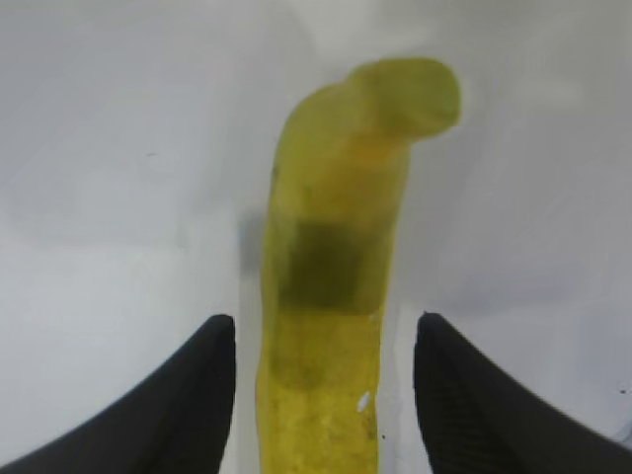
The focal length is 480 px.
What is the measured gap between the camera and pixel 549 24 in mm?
168

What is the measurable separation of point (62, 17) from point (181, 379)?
119 millimetres

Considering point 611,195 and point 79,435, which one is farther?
point 611,195

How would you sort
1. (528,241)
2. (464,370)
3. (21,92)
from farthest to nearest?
(528,241)
(21,92)
(464,370)

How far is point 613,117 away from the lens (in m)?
0.18

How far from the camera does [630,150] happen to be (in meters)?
0.18

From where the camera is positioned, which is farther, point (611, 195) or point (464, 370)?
point (611, 195)

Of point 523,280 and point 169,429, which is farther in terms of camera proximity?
point 523,280

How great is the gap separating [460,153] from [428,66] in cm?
3.2

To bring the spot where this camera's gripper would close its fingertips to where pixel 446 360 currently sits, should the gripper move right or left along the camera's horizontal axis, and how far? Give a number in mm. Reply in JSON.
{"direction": "right", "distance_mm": 23}

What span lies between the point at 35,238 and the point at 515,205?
162mm

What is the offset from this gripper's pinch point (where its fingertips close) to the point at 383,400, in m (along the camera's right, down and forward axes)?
(0.022, 0.034, 0.058)

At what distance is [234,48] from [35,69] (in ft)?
0.20

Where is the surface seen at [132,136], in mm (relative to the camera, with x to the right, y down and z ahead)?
(-58, -26, 153)

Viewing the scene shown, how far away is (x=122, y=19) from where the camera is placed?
14.9cm

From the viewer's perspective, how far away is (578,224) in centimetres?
18.0

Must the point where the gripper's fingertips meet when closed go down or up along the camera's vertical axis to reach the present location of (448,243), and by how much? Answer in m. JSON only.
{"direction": "up", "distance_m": 0.024}

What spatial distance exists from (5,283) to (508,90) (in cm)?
17.7

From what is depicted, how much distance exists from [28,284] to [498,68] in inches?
6.70

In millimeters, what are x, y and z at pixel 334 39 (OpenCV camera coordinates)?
(6, -59, 158)

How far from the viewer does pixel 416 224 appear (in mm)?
171

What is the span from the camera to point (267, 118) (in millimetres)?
159

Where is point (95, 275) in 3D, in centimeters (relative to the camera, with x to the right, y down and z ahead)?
(-7.1, 1.8, 15.7)

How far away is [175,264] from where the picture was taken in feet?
0.53

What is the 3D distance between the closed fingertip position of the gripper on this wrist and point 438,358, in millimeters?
32

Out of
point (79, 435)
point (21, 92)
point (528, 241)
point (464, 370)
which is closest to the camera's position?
point (79, 435)

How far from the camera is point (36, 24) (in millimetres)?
145
